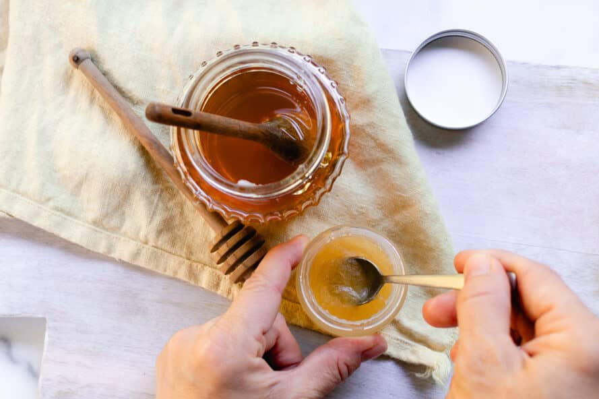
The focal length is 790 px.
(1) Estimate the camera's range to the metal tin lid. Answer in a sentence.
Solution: The distance between the lens and the metal tin lid is 0.475 m.
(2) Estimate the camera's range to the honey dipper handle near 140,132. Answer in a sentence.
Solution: The distance between the lens and the honey dipper handle near 140,132 is 0.443 m.
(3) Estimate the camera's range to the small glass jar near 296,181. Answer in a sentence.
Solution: The distance between the lens and the small glass jar near 296,181 is 0.392 m.
